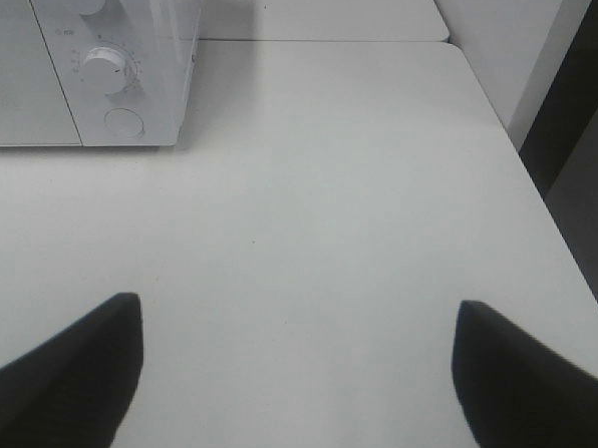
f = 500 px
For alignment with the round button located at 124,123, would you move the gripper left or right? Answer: left
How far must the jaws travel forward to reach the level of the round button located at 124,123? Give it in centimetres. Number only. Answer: 38.5
